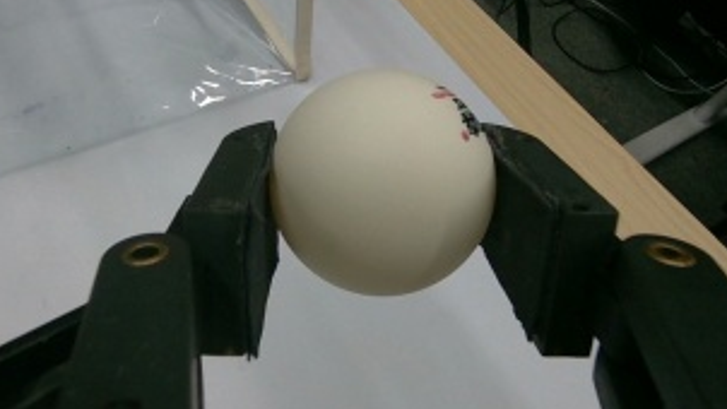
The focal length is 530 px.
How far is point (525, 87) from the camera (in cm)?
42.5
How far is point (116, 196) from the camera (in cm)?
26.9
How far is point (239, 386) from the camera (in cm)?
22.7
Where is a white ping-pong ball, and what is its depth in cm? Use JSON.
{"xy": [381, 176], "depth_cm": 7.9}
